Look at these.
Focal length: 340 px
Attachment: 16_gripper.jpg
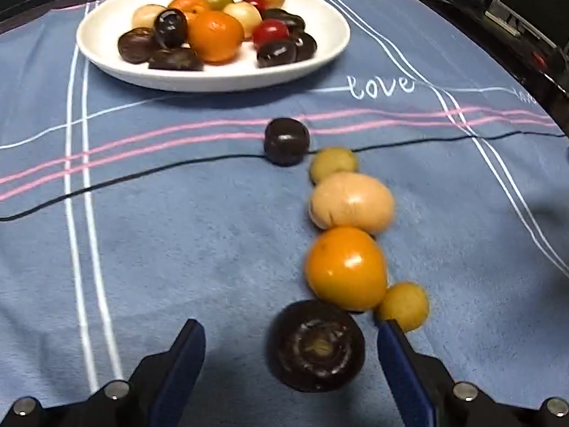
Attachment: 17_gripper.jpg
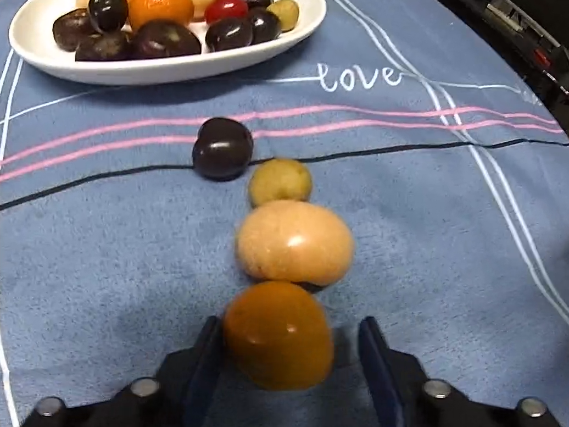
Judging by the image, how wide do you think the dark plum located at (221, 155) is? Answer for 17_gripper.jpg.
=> The real-world width of the dark plum located at (221, 155) is close to 0.028 m.
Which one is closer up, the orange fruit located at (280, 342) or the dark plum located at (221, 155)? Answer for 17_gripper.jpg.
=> From the camera's viewpoint, the closer of the orange fruit located at (280, 342) and the dark plum located at (221, 155) is the orange fruit.
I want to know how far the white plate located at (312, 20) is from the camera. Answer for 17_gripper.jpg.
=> Relative to the camera, the white plate located at (312, 20) sits at a depth of 0.210 m.
